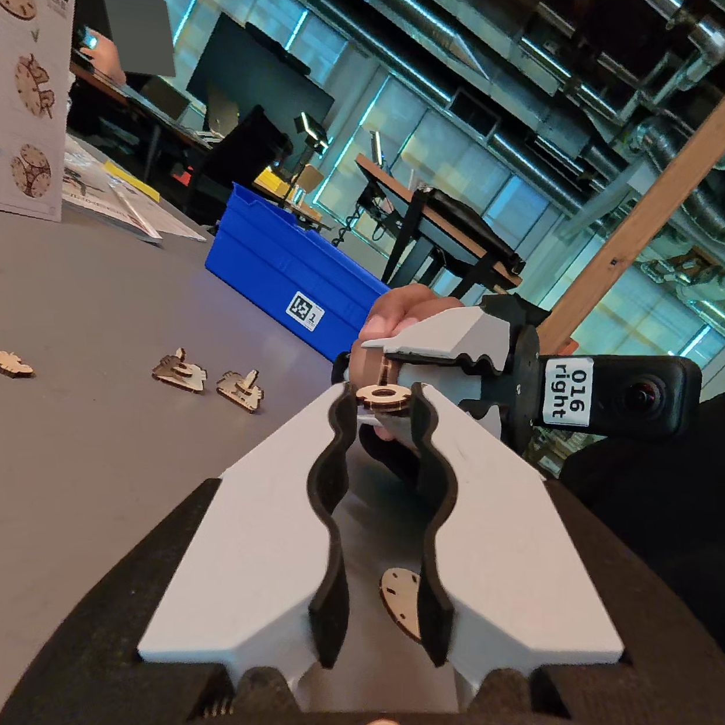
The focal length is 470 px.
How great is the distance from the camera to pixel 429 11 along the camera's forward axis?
5012mm

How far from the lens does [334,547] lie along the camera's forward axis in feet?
0.247

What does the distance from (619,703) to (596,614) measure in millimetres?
13

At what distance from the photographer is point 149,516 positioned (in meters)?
0.196

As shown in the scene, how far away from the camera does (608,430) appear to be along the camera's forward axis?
24.8 cm

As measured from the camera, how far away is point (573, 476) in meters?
0.389

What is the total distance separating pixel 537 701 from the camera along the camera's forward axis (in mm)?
56

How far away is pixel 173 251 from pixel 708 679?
24.05 inches

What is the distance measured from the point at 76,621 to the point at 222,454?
20.8cm

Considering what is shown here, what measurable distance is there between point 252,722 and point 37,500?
16.3cm

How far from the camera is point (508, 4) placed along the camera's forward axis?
4.398 m

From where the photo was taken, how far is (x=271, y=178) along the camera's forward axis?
164.76 inches

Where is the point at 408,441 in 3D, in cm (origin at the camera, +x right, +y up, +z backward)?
(1.9, -3.3, -18.1)

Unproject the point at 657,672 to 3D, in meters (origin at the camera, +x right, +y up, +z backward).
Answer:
(0.039, -0.041, -0.053)

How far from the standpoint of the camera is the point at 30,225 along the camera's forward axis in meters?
0.394

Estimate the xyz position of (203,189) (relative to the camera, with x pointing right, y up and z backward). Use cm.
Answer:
(-75.1, 78.7, -248.3)
